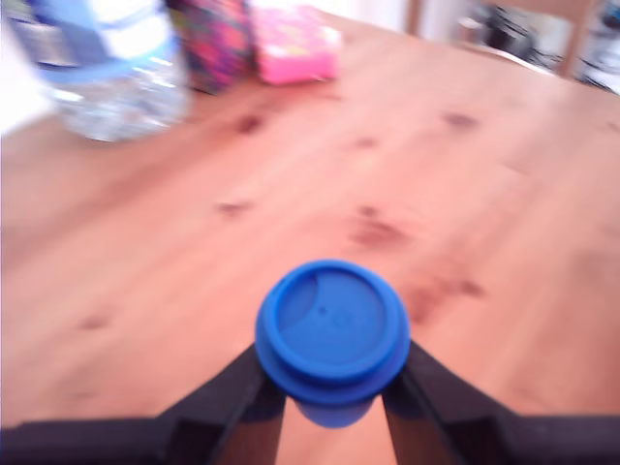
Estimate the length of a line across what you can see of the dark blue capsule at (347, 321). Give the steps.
Real span ≈ 3.4 cm
Edge pixels: (281, 388), (386, 283)
Span in pixels = sqrt((386 - 281)^2 + (388 - 283)^2) = 148 px
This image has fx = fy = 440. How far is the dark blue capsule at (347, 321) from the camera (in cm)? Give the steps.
Depth = focal length * real span / span in pixels = 440 * 3.4 / 148 = 10.1 cm
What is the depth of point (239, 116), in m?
0.52
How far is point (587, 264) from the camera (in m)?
0.33
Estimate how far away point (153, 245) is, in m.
0.38
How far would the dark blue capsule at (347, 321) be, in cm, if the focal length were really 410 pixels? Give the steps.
Depth = focal length * real span / span in pixels = 410 * 3.4 / 148 = 9.4 cm
